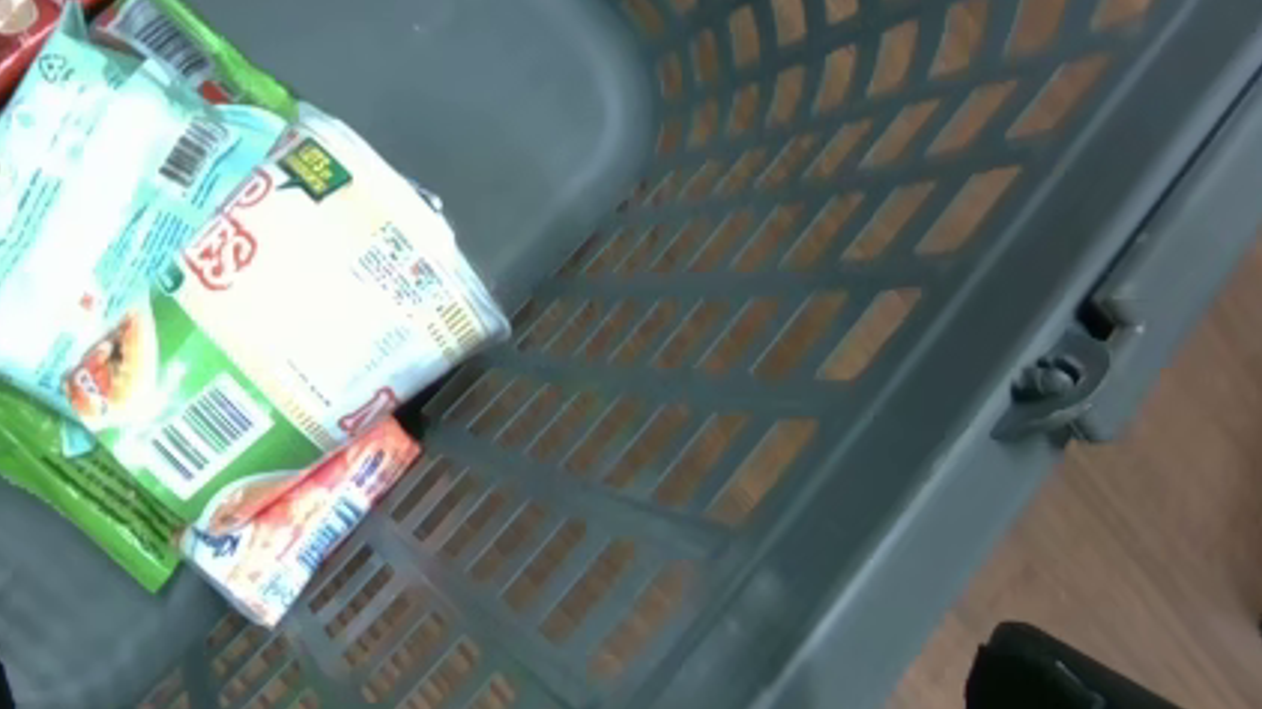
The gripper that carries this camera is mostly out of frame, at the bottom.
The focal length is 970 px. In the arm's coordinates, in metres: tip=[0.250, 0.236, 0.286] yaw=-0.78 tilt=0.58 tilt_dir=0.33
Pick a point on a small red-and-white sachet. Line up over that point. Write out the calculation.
Small red-and-white sachet: at (297, 510)
Going straight down, the gripper lands at: (298, 484)
Gap right in the image: about 0.001 m
Gap up in the image: about -0.008 m
Image right, in the arm's axes = (cos(yaw), sin(yaw)) = (cos(-0.78), sin(-0.78)) = (0.711, -0.703)
Image up, in the arm's axes = (-sin(yaw), cos(yaw)) = (0.703, 0.711)
Move = gap right * image right + gap up * image up = 0.001 * (0.711, -0.703) + (-0.008) * (0.703, 0.711) = (-0.005, -0.006) m
Goal = tip + move = (0.250, 0.236) + (-0.005, -0.006) = (0.245, 0.230) m
Length of the move = sqrt((-0.005)^2 + (-0.006)^2) = 0.008 m
Lined up before moving (within 0.02 m)? 0.008 < 0.02, so yes
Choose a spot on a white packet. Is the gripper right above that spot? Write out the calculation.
White packet: at (357, 270)
Going straight down, the gripper lands at: (298, 484)
Gap right in the image: about 0.012 m
Gap up in the image: about 0.061 m
Image right, in the arm's axes = (cos(yaw), sin(yaw)) = (cos(-0.78), sin(-0.78)) = (0.711, -0.703)
Image up, in the arm's axes = (-sin(yaw), cos(yaw)) = (0.703, 0.711)
Move = gap right * image right + gap up * image up = 0.012 * (0.711, -0.703) + 0.061 * (0.703, 0.711) = (0.051, 0.035) m
Goal = tip + move = (0.250, 0.236) + (0.051, 0.035) = (0.301, 0.271) m
Length of the move = sqrt(0.051^2 + 0.035^2) = 0.062 m
Lined up (within 0.02 m)? 0.062 >= 0.02, so no
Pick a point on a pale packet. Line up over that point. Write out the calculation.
Pale packet: at (76, 213)
Going straight down, the gripper lands at: (298, 484)
Gap right in the image: about -0.067 m
Gap up in the image: about 0.081 m
Image right, in the arm's axes = (cos(yaw), sin(yaw)) = (cos(-0.78), sin(-0.78)) = (0.711, -0.703)
Image up, in the arm's axes = (-sin(yaw), cos(yaw)) = (0.703, 0.711)
Move = gap right * image right + gap up * image up = -0.067 * (0.711, -0.703) + 0.081 * (0.703, 0.711) = (0.009, 0.105) m
Goal = tip + move = (0.250, 0.236) + (0.009, 0.105) = (0.259, 0.341) m
Length of the move = sqrt(0.009^2 + 0.105^2) = 0.105 m
Lined up before moving (within 0.02 m)? 0.105 >= 0.02, so no
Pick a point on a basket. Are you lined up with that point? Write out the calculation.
Basket: at (880, 154)
Going straight down, the gripper lands at: (298, 484)
Gap right in the image: about 0.139 m
Gap up in the image: about 0.091 m
Image right, in the arm's axes = (cos(yaw), sin(yaw)) = (cos(-0.78), sin(-0.78)) = (0.711, -0.703)
Image up, in the arm's axes = (-sin(yaw), cos(yaw)) = (0.703, 0.711)
Move = gap right * image right + gap up * image up = 0.139 * (0.711, -0.703) + 0.091 * (0.703, 0.711) = (0.163, -0.033) m
Goal = tip + move = (0.250, 0.236) + (0.163, -0.033) = (0.413, 0.203) m
Length of the move = sqrt(0.163^2 + (-0.033)^2) = 0.166 m
Lined up (within 0.02 m)? 0.166 >= 0.02, so no
